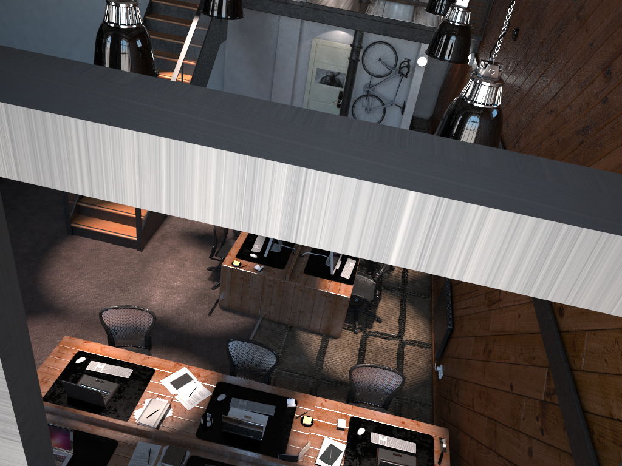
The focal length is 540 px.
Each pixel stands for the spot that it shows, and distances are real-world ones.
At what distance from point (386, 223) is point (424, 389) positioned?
22.6 feet

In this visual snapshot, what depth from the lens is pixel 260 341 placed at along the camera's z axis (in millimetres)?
7069

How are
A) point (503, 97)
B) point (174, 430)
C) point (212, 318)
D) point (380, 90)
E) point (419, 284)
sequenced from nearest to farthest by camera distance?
point (174, 430)
point (503, 97)
point (212, 318)
point (419, 284)
point (380, 90)

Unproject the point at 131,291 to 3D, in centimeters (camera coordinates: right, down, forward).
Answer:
(-249, 81, 748)

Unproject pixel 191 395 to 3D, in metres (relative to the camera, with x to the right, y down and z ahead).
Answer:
(-1.18, 1.61, 5.32)

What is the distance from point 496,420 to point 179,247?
5.54m

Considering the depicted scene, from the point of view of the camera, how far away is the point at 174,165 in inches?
14.3

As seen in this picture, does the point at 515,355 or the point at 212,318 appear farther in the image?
the point at 212,318

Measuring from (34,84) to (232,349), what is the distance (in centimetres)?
549

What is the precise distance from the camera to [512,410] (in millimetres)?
4141

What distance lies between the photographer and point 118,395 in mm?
5197

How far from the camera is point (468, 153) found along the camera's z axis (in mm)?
405

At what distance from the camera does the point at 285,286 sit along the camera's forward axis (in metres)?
7.04

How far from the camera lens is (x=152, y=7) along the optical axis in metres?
9.35

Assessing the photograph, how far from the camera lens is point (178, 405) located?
521cm

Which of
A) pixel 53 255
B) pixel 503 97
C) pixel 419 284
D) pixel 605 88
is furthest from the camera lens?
pixel 419 284

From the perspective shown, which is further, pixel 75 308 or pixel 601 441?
pixel 75 308

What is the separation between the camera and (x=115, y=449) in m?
4.74

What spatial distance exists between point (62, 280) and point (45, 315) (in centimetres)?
69

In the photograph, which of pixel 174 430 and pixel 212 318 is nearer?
pixel 174 430

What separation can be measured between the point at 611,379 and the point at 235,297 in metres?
5.19

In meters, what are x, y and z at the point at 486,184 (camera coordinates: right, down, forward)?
(0.12, -0.03, 0.37)

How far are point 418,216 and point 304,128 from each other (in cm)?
11
